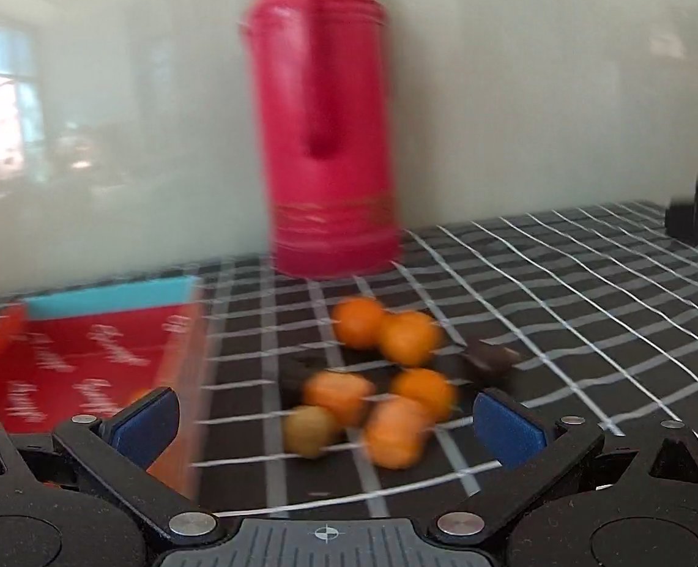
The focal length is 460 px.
The distance between the lens and the spot at column 13, row 366 is 286 millimetres.
The camera is separated from the spot at column 455, row 173 by 606 millimetres.
Given the spot at column 37, row 262 and the spot at column 341, row 258, the farther one from the lens is the spot at column 37, row 262.
As for the spot at column 87, row 42 and the spot at column 541, row 321, the farther away is the spot at column 87, row 42.
Between the spot at column 37, row 262 and the spot at column 455, row 173, the distance is 597 millimetres.
In camera coordinates, the spot at column 222, row 109 has a depth of 524 millimetres.
Measured point to point, the spot at column 13, row 366 and the spot at column 87, row 42 are 419 millimetres apart.
